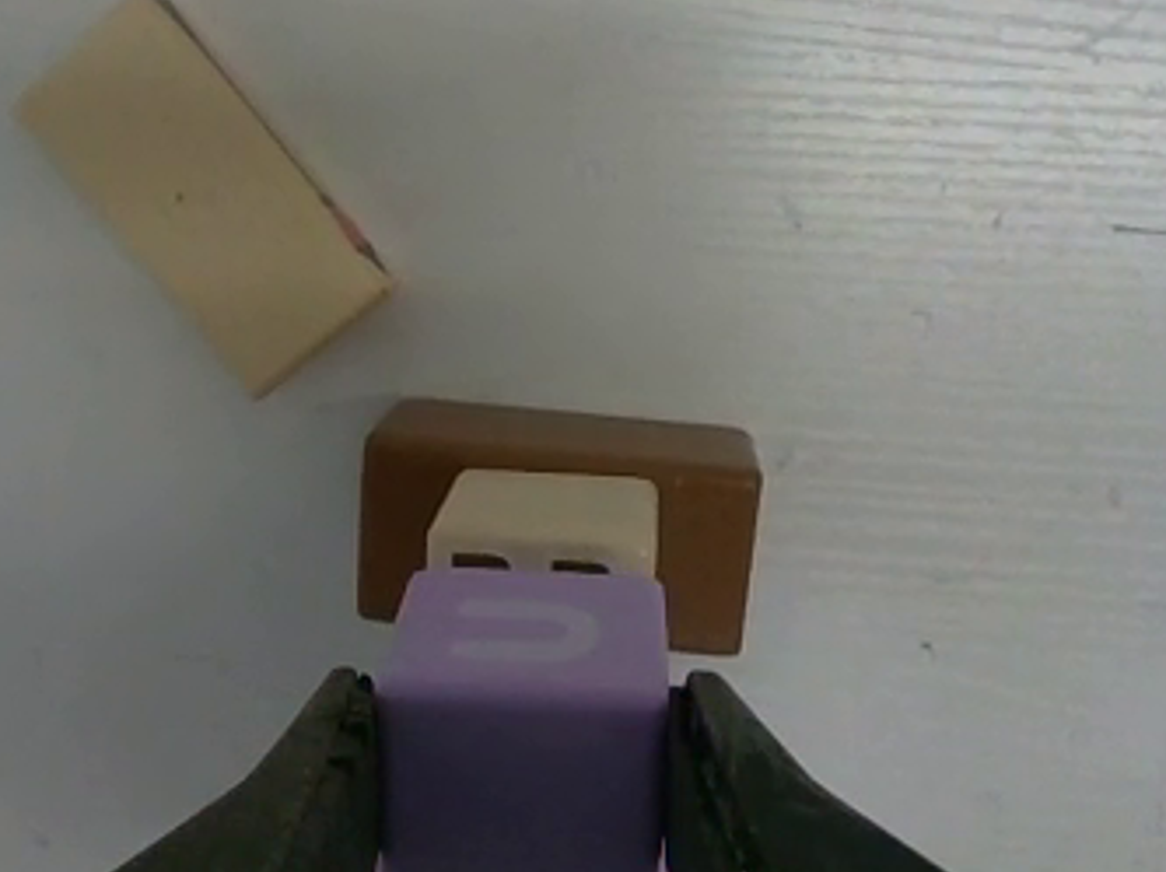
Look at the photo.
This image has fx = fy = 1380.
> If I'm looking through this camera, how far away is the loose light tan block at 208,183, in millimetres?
213 mm
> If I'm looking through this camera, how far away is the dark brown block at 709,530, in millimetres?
204 mm
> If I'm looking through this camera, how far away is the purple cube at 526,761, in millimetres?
133 mm
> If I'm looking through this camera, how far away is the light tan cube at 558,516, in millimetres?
183 mm
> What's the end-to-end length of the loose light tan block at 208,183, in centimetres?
5.9 cm
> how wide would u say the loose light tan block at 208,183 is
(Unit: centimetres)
3.0 cm
